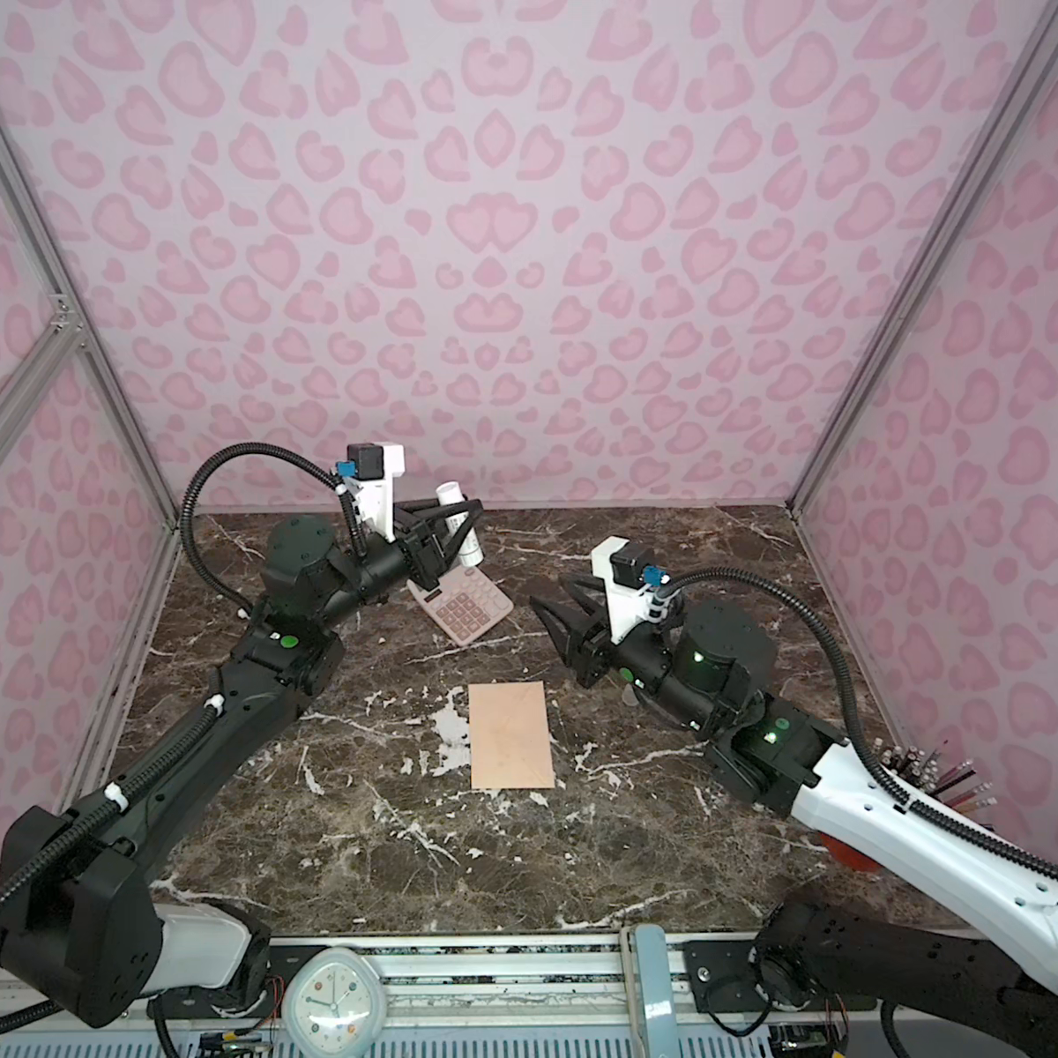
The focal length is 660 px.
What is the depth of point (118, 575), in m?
1.118
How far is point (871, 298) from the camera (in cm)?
96.8
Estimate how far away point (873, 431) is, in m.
1.066
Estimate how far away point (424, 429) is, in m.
1.141
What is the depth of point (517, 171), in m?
0.845
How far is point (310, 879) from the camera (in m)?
0.823
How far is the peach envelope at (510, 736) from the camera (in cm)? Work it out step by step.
Opposite edges: (507, 683), (513, 788)
Actual size: about 15.2 cm
Apparent size = sqrt((513 - 507)^2 + (788 - 683)^2) = 105 px
Depth = focal length * actual size / apparent size = 660 * 15.2 / 105 = 95.5 cm
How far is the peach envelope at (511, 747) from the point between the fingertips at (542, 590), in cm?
33.3
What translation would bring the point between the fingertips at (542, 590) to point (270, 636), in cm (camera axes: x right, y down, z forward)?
-25.8, 3.7, -9.7
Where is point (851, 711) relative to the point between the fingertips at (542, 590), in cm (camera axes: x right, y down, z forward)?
19.0, 7.7, -21.8
